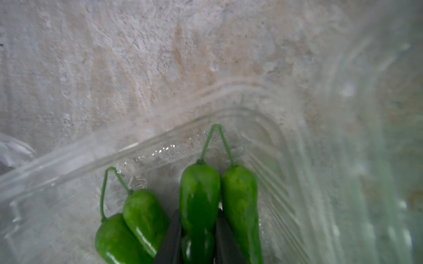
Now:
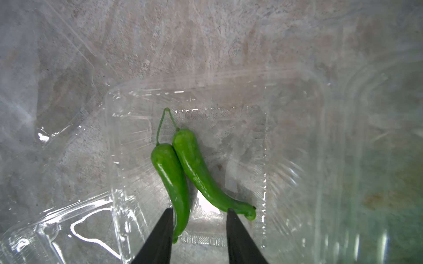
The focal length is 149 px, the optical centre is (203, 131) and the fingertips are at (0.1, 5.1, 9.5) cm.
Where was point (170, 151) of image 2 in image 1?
[120, 230]
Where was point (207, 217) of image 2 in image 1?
out of view
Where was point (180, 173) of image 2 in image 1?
[137, 253]
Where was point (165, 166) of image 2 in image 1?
[116, 250]
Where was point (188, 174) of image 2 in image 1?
[151, 253]
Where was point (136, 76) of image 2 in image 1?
[61, 137]
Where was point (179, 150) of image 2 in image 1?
[132, 227]
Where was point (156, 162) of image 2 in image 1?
[103, 251]
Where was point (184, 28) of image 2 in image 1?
[94, 59]
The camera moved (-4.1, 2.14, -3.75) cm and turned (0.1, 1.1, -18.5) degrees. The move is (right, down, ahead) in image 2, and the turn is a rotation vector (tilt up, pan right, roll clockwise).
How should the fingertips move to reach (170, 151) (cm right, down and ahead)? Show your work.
In image 1: (120, 230)
Lens distortion: small
With the camera's turn undone = (120, 230) rotated by (-0.1, -1.1, 18.5) degrees = (88, 199)
Parallax in x = 88 - 170 = -82 px
Pixels from centre = 88 - 203 = -115 px
Depth = (focal length * move right - pixels from centre * move ahead) / parallax = (149 * (-4.1) - (-115) * (-3.75)) / (-82) = (-610.9 - 431.25) / (-82) = -1042.15 / (-82) = 12.7 cm
Right of the camera = (x - centre x) * depth / focal length = (170 - 203) * 12.7 / 149 = -2.8 cm
Down from the camera = (y - centre y) * depth / focal length = (151 - 131) * 12.7 / 149 = 1.7 cm
Offset = (right, down, depth) - fingertips = (-2.8, 1.7, 12.7) - (0.1, 5.1, 9.5) = (-2.9, -3.4, 3.2) cm
Would closing now pinch that exact spot? no
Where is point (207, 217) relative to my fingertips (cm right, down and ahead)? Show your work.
In image 1: out of view, so can't triangulate
Estimated depth ≈ 15.8 cm
Right of the camera ≈ 0.4 cm
Down from the camera ≈ 8.5 cm
Offset = (right, down, depth) - fingertips = (0.4, 8.5, 15.8) - (0.1, 5.1, 9.5) = (0.3, 3.4, 6.3) cm
Would closing now pinch that exact spot? no
